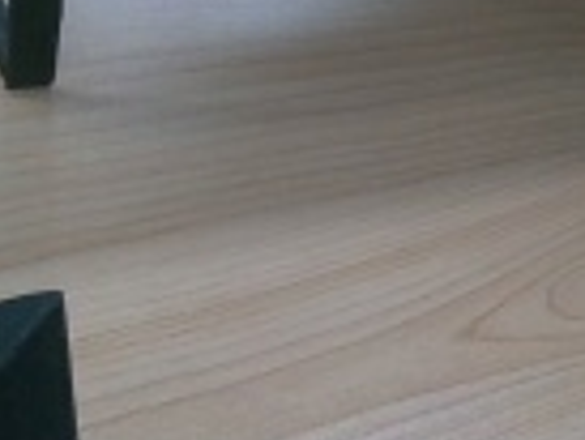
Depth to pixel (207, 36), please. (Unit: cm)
36.9 cm.
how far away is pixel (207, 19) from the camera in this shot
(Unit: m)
0.380 m.
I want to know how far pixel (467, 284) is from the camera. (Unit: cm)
28.6 cm.
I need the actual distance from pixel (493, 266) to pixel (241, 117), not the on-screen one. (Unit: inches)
4.1 in.
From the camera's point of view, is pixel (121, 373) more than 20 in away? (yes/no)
No.
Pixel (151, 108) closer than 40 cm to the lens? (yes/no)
Yes.
